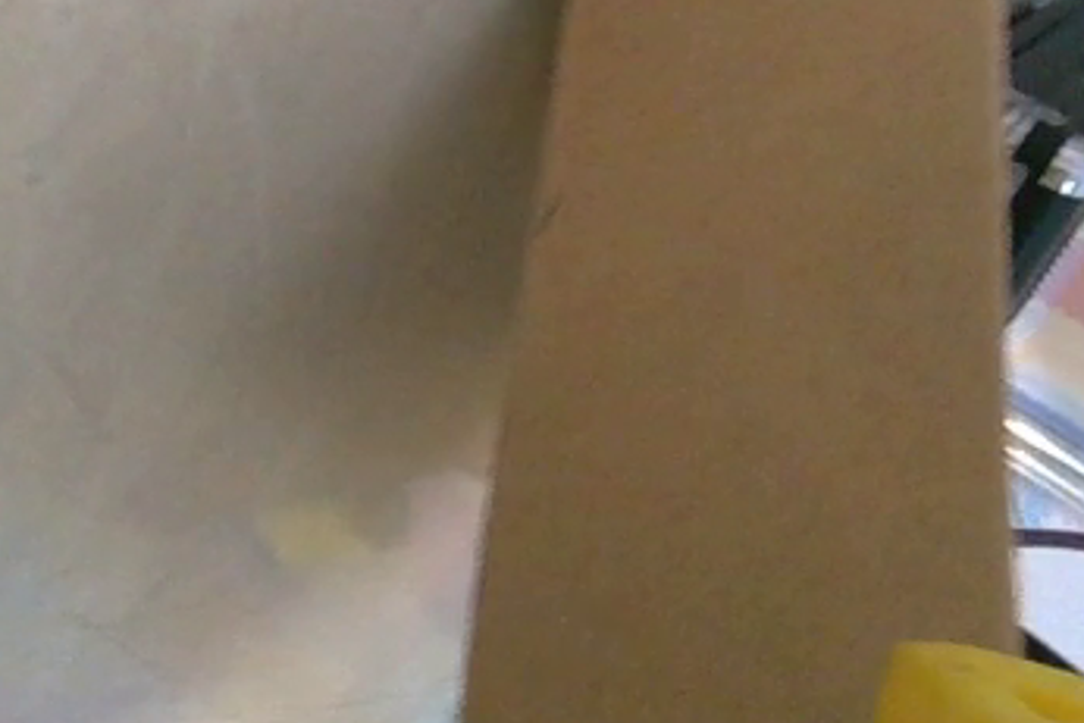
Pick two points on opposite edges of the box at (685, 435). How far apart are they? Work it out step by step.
Physical span: about 5.2 cm
Opposite edges: (504, 410), (1004, 481)
Span in pixels = sqrt((1004 - 504)^2 + (481 - 410)^2) = 505 px
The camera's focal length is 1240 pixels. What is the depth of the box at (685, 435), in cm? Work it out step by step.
Distance = focal length * physical span / span in pixels = 1240 * 5.2 / 505 = 12.8 cm
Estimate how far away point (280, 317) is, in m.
0.164
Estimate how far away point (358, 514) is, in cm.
23.3
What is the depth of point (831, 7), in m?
0.148
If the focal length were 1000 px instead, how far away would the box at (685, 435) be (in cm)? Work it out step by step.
Distance = focal length * physical span / span in pixels = 1000 * 5.2 / 505 = 10.3 cm
